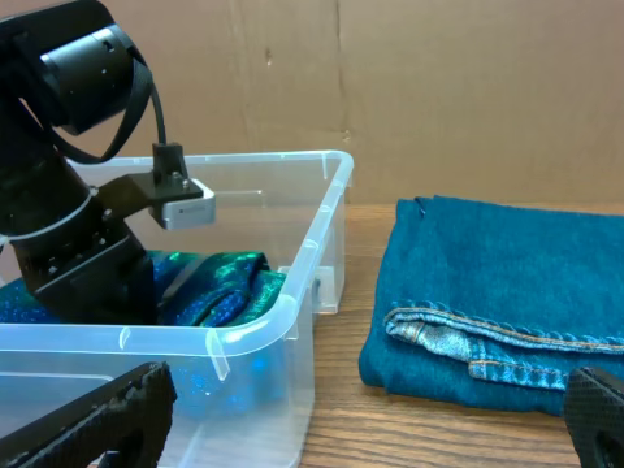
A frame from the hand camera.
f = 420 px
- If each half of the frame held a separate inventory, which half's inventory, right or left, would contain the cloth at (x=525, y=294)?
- right
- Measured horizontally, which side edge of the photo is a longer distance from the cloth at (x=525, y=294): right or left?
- left
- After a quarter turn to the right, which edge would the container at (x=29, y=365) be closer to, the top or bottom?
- top
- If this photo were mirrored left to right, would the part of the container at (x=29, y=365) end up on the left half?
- no
